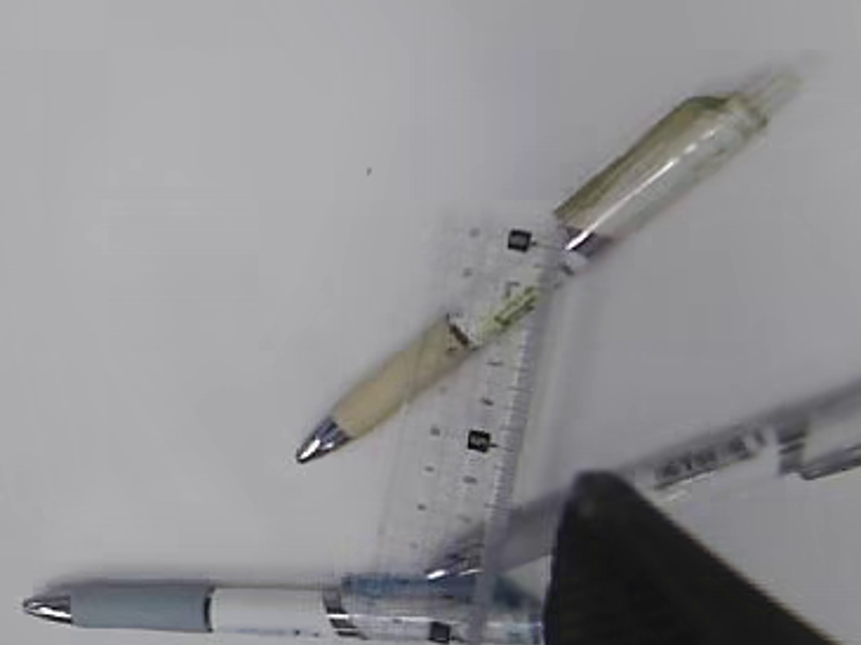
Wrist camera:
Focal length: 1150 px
Along the line the hand is pointing, how far ahead of the fingertips does the ruler at (459,552) lie? -> ~0.127 metres
For a straight-on approach to the grey-grip pen at (259,608), what lateral and vertical repositioning does the gripper need first? -> 0.004 metres right / 0.135 metres down
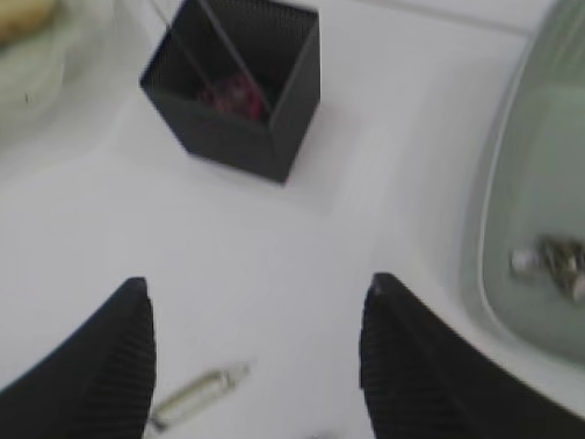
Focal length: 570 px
Along the line the hand is pointing, how far ahead of the fingertips does the holder at (236,78) lie? -> ~0.249 metres
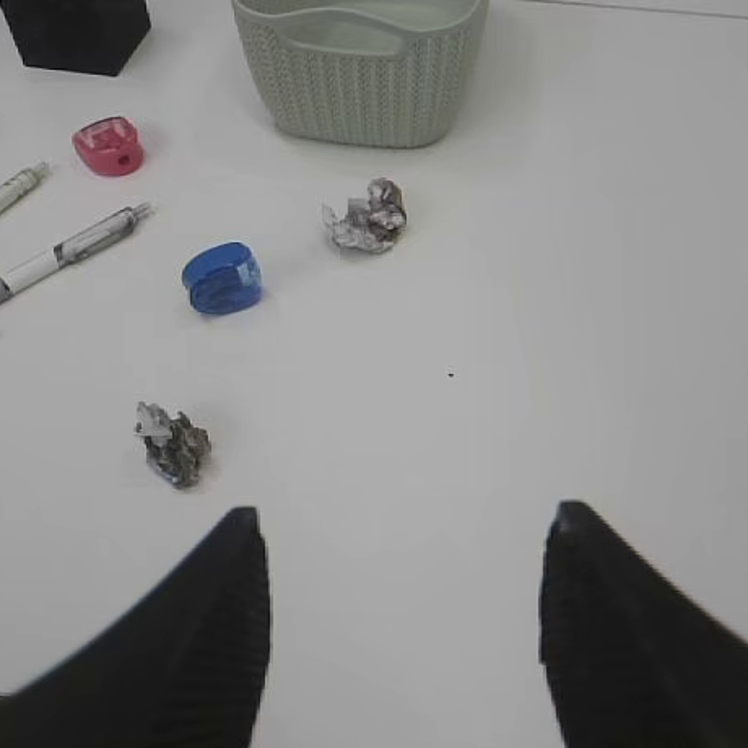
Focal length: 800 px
Along the line the hand is pointing, how far ahead of the fingertips does the paper ball lie? -> ~0.223 metres
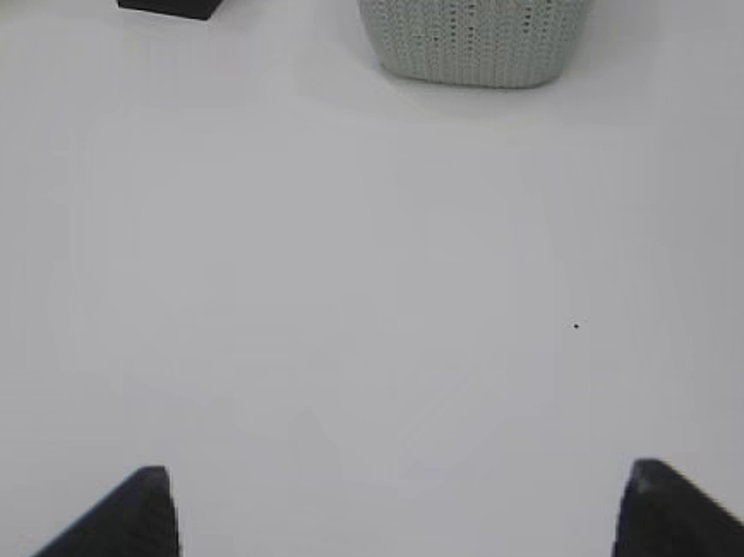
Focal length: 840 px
Along the line the hand is pointing, how far ahead of the fingertips does the basket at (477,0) lie? -> ~0.396 metres
